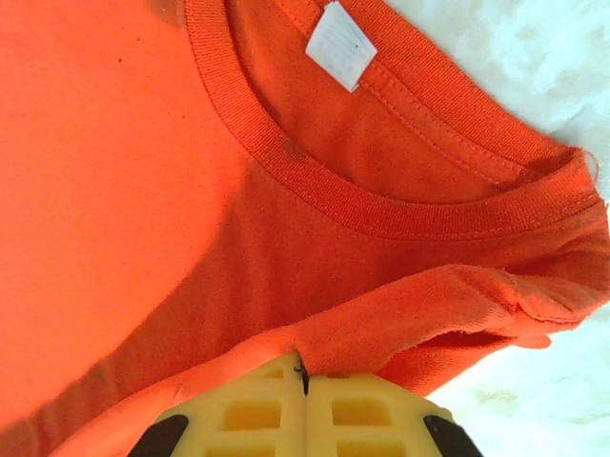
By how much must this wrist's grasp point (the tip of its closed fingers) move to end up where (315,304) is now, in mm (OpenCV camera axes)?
(5, 3, 109)

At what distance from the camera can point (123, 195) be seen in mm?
212

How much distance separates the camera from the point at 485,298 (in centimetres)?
10.4

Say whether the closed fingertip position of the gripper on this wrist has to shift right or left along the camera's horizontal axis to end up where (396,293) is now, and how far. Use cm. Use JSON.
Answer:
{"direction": "right", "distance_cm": 2.5}

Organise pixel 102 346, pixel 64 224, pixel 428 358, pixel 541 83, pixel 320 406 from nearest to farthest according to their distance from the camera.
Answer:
pixel 320 406 → pixel 428 358 → pixel 541 83 → pixel 64 224 → pixel 102 346

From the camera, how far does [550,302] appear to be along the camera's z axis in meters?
0.117

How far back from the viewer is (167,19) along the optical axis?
0.165m

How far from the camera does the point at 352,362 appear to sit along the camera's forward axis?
0.084 m

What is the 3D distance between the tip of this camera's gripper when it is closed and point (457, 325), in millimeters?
40

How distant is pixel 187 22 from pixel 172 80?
27 millimetres

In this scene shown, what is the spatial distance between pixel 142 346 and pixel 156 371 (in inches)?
0.84

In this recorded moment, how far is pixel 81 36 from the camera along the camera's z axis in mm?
180

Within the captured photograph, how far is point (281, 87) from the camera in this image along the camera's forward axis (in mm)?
163

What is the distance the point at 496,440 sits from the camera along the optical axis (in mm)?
210

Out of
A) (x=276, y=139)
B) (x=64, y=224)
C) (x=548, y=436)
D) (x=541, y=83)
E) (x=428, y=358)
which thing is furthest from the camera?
(x=64, y=224)

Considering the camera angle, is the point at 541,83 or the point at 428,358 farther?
the point at 541,83

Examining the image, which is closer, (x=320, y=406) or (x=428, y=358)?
(x=320, y=406)

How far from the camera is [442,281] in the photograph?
0.354 feet

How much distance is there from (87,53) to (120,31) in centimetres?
2.4

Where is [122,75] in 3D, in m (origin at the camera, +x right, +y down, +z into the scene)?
(-0.090, -0.077, 0.183)

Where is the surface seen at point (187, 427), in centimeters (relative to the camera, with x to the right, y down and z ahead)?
(-1.9, 3.1, 6.0)

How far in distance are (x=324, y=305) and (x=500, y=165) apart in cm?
10.8

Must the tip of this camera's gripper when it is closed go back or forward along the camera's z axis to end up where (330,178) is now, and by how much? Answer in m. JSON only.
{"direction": "forward", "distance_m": 0.079}

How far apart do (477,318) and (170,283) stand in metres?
0.184

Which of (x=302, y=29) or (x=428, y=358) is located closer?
(x=428, y=358)

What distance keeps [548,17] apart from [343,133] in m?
0.083

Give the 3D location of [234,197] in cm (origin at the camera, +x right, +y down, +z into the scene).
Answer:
(-3.6, -1.8, 19.4)
